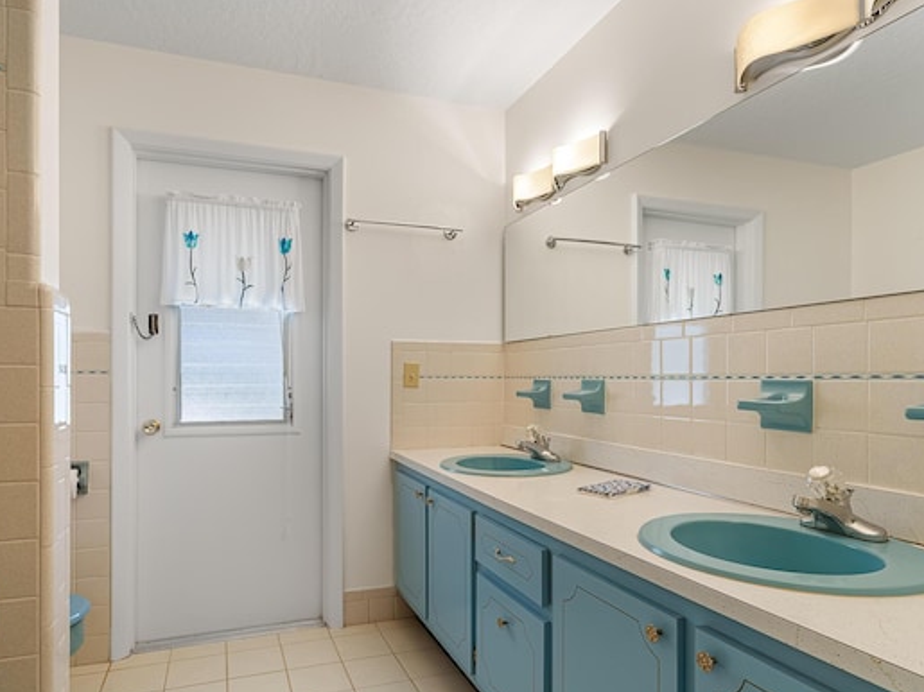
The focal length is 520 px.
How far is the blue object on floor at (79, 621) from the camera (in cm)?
173.0
